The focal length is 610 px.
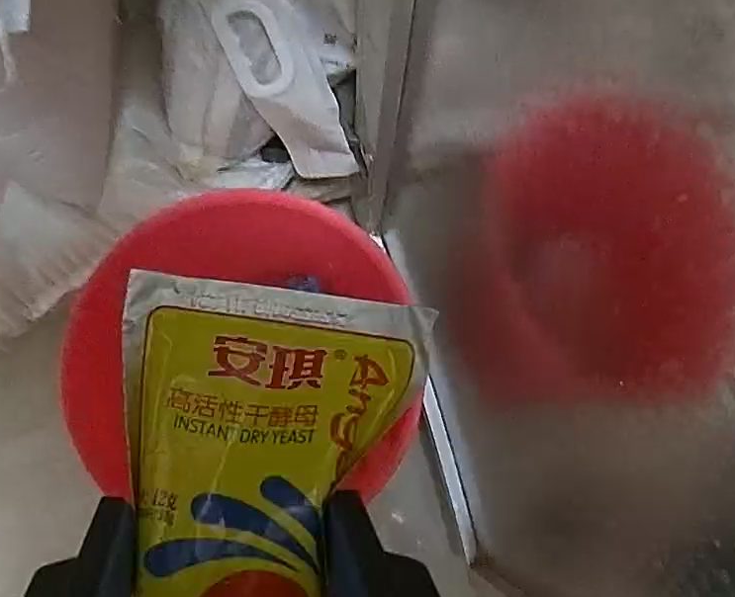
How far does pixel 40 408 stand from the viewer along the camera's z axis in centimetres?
52.1

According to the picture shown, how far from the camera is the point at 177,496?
0.313 feet

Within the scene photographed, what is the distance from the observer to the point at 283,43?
12.60 inches

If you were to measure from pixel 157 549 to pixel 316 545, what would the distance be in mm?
27

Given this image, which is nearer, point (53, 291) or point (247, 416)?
point (247, 416)

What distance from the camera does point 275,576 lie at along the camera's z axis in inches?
3.64

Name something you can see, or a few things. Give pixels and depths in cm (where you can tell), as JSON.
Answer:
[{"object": "yellow instant dry yeast packet", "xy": [256, 473], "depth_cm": 10.0}, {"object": "shiny patterned metal panel", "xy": [721, 78]}, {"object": "red round bin", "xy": [207, 256]}]

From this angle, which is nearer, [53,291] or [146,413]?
[146,413]

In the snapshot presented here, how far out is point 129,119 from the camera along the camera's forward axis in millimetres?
396

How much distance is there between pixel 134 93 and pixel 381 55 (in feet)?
0.693

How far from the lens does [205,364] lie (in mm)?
103

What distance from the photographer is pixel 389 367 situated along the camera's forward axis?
0.360 ft

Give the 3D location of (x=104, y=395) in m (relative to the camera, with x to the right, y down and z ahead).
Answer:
(-0.138, 0.051, 0.294)

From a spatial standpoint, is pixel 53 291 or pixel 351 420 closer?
pixel 351 420

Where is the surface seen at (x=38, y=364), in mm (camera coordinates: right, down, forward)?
(-322, 62, 529)

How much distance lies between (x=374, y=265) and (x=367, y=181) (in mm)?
106

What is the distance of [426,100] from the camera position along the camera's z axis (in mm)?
267

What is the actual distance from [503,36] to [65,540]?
56.1 centimetres
